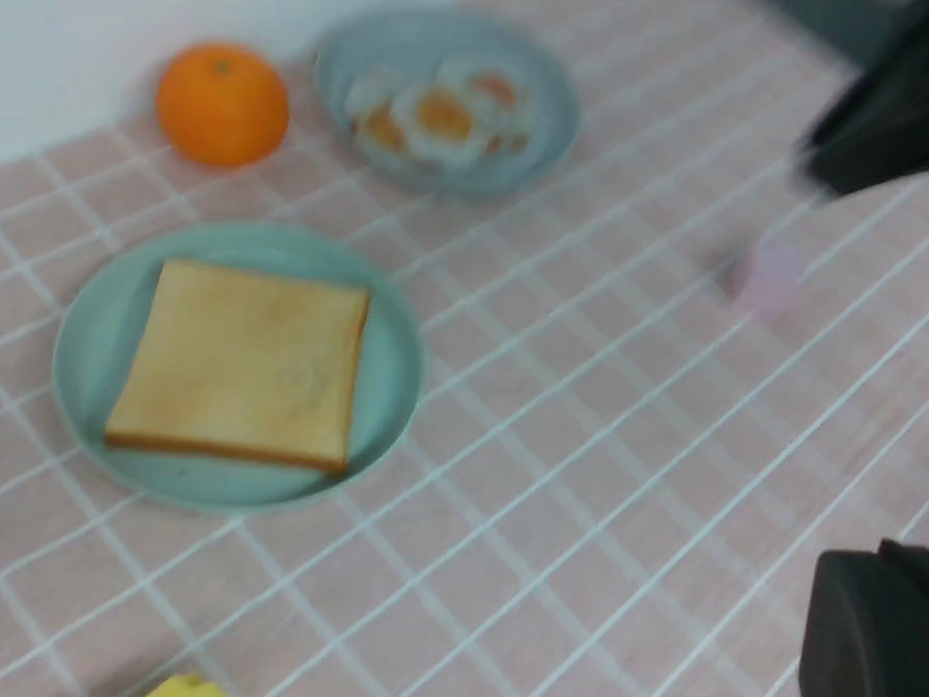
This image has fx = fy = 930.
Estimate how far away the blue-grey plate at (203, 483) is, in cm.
49.4
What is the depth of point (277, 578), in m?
0.466
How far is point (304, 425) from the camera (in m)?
0.486
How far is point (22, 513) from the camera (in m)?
0.458
